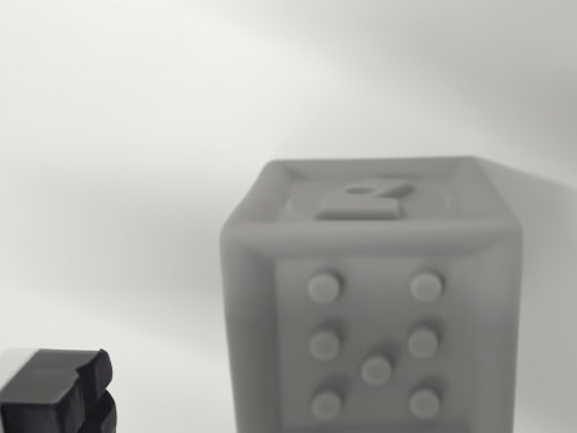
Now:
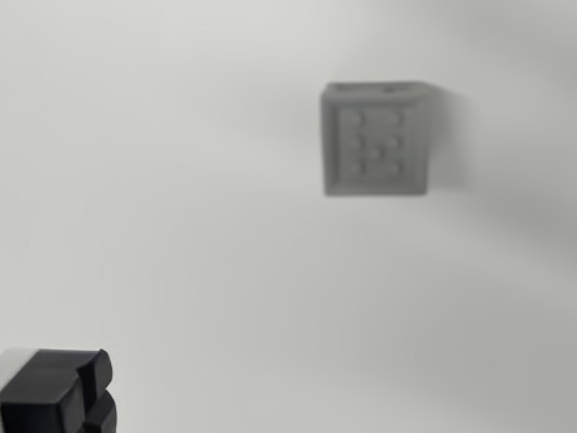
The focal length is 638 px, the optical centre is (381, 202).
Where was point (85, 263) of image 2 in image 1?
out of view
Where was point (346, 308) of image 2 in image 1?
out of view
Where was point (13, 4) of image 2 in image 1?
out of view
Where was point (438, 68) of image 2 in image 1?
[509, 129]
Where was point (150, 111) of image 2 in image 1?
out of view
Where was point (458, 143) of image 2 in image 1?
[550, 282]
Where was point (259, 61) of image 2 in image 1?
[110, 119]
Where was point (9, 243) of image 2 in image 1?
out of view
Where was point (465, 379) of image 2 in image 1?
out of view
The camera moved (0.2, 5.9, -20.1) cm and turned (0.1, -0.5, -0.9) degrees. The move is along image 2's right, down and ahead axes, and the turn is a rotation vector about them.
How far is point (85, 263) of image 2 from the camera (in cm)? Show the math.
In image 1: out of view, so can't triangulate
Estimated depth ≈ 40.0 cm
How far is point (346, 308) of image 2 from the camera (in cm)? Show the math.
In image 1: out of view, so can't triangulate
Estimated depth ≈ 40.9 cm
